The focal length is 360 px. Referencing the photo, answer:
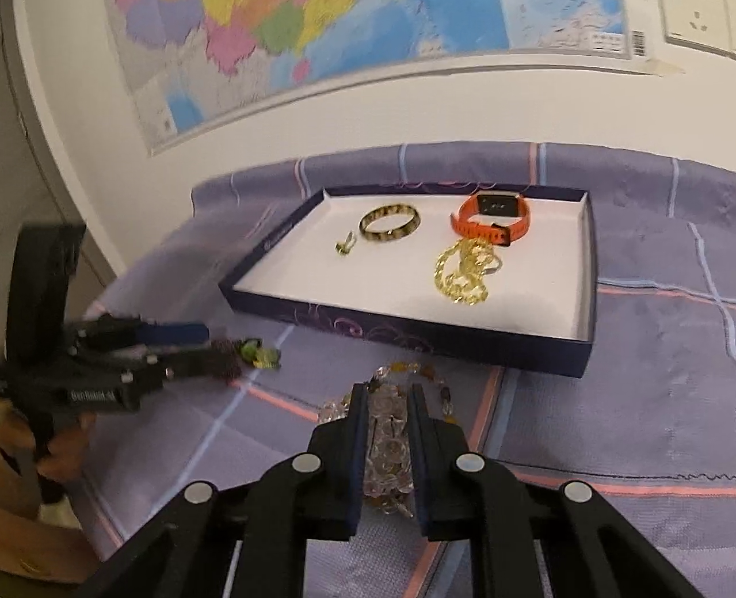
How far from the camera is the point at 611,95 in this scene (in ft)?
0.872

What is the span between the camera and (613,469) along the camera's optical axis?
0.128 metres

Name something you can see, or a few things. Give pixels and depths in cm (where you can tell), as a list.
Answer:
- purple plaid bedspread [670, 373]: 14.9 cm
- clear crystal bead strand [388, 453]

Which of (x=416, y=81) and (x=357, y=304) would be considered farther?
(x=416, y=81)

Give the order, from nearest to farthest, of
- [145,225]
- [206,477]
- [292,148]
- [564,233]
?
[206,477] < [564,233] < [292,148] < [145,225]

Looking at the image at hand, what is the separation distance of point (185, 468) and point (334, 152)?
447 mm

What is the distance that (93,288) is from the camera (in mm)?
1200

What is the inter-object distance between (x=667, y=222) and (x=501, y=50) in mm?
250

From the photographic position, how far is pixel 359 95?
41.4cm

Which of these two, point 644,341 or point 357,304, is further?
point 357,304

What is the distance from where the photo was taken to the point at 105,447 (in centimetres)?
22.6

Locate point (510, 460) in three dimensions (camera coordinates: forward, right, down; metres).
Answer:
(0.154, 0.071, 0.081)

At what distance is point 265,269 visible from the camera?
35.0cm

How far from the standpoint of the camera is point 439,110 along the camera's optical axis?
0.381m

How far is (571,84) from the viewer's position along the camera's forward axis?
284mm

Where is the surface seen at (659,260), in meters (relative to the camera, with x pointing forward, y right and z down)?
(0.214, 0.236, -0.033)

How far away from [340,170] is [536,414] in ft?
1.365

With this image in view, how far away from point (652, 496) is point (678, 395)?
6.5 centimetres
